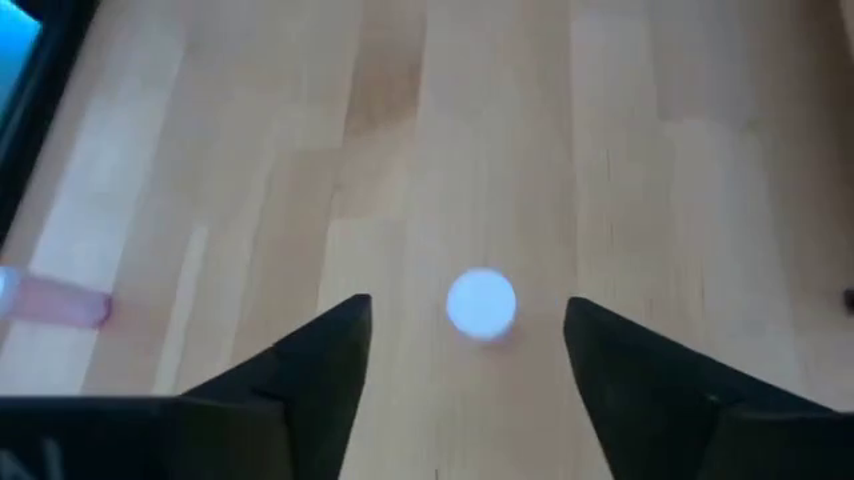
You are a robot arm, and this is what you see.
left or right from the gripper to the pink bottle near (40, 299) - left
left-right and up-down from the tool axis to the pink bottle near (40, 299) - left 0.218 m / down 0.049 m
